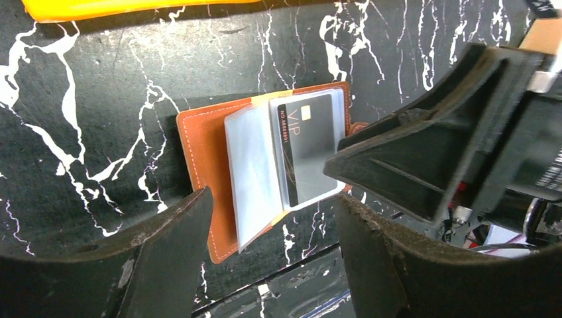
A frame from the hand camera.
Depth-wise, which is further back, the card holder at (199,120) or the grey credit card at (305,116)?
The grey credit card

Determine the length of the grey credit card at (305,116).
8.4 cm

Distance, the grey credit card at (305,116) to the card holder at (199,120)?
8.4 cm

